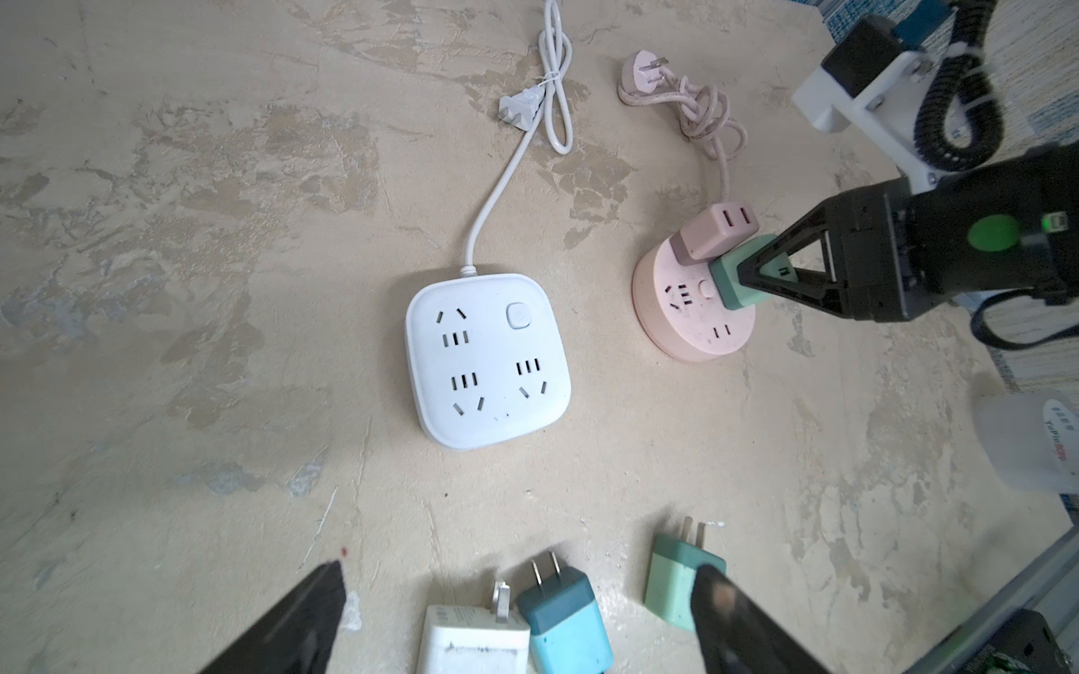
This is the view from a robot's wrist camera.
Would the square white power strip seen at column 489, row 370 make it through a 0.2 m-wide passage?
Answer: Yes
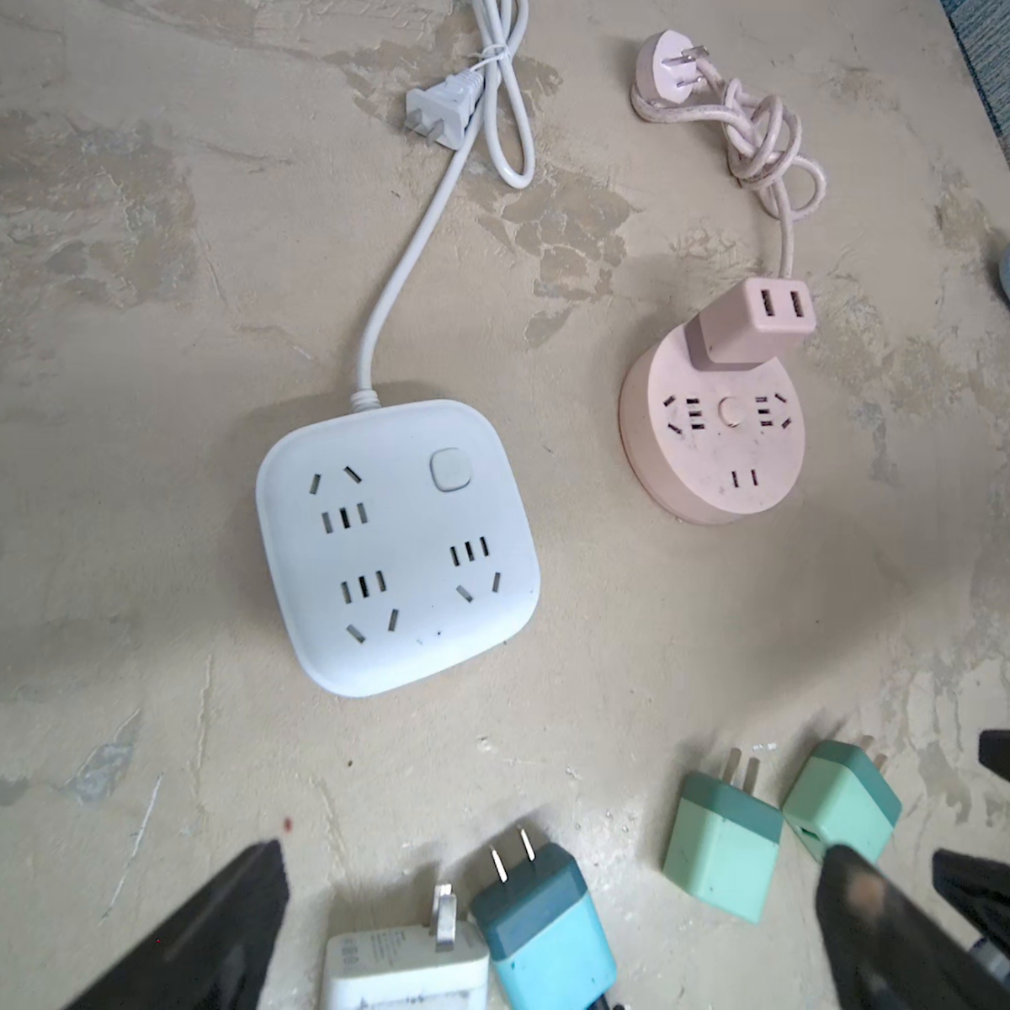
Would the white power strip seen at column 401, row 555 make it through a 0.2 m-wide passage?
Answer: Yes
